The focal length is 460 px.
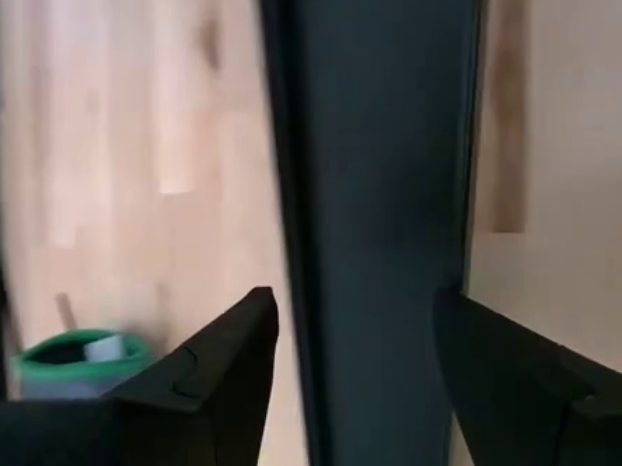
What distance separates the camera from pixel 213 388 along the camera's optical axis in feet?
0.202

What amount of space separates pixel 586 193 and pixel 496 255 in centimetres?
3.3

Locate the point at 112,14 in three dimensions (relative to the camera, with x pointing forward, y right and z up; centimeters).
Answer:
(25.5, -11.2, 12.3)

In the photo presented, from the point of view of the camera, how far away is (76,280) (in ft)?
0.954

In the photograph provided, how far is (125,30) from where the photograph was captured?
250mm

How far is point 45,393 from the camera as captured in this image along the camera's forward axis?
229 millimetres

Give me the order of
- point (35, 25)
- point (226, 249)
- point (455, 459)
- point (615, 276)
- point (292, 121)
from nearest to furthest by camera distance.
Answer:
1. point (615, 276)
2. point (455, 459)
3. point (292, 121)
4. point (226, 249)
5. point (35, 25)

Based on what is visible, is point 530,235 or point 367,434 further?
point 367,434

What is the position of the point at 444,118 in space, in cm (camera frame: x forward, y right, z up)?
(15.5, 4.6, 3.9)

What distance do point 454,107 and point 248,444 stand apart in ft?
0.404

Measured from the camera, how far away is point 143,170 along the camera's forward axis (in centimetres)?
24.8

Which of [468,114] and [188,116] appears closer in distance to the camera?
[468,114]

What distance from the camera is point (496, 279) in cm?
15.2

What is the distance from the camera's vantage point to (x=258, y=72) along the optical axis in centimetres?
20.2

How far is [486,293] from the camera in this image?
0.154 meters

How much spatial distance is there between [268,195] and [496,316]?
0.433ft

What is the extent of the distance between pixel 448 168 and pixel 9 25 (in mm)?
332

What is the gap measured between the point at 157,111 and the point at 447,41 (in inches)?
6.07

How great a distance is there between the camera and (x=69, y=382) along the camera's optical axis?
8.75 inches

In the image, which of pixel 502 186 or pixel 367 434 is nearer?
pixel 502 186

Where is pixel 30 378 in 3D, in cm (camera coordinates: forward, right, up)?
(23.0, -14.3, -7.4)

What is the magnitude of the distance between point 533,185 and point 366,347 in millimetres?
86

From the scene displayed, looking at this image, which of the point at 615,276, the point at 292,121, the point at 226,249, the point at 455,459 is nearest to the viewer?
the point at 615,276
